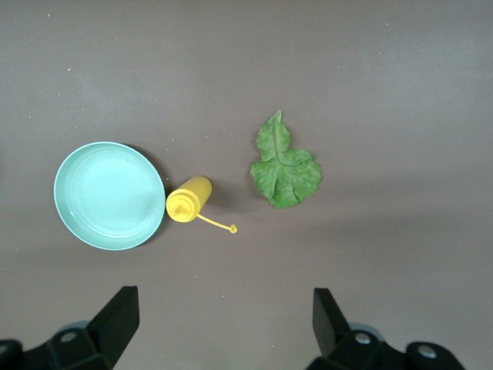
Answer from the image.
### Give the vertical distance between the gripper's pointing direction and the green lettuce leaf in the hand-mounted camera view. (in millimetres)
I'd say 36 mm up.

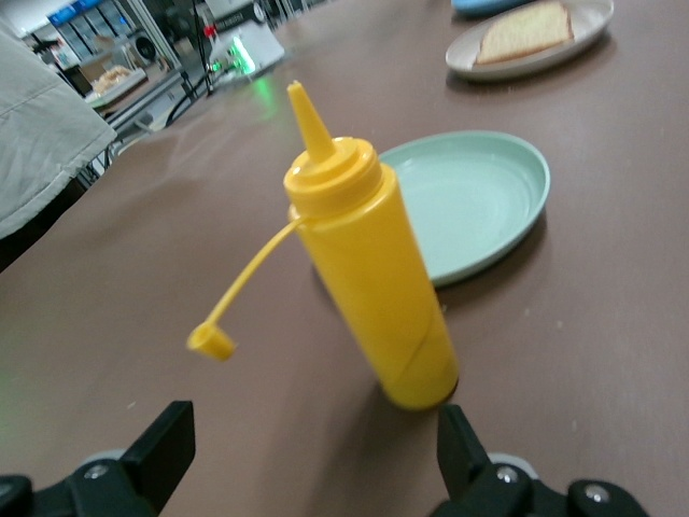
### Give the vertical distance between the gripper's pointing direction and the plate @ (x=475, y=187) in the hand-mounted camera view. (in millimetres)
I'd say 99 mm up.

